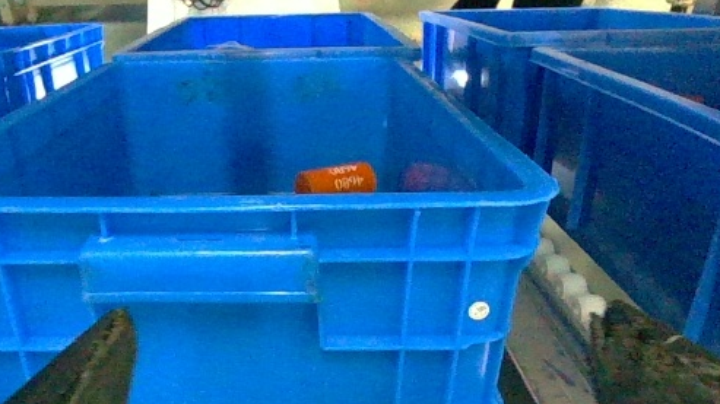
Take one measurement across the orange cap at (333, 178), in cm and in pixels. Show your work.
True size ≈ 8.3 cm
Edges: (296, 180), (375, 176)
Size in pixels = √((375 - 296)² + (180 - 176)²) = 79 px
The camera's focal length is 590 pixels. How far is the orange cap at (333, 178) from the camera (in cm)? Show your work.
Distance = focal length × true size / size in pixels = 590 × 8.3 / 79 = 62.0 cm
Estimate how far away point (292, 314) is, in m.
0.28
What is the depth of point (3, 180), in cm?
38.9
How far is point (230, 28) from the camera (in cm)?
108.4
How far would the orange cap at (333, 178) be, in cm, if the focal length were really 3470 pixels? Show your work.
Distance = focal length × true size / size in pixels = 3470 × 8.3 / 79 = 364.6 cm
